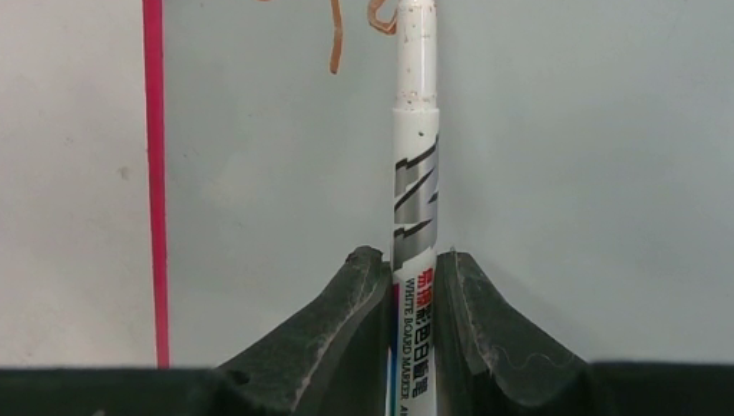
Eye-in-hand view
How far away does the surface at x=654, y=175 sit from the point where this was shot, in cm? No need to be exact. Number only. 13
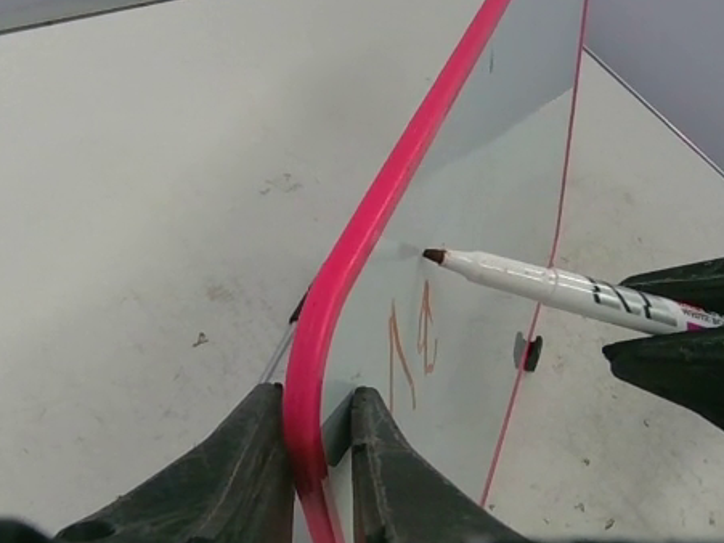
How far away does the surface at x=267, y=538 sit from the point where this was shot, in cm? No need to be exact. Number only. 10
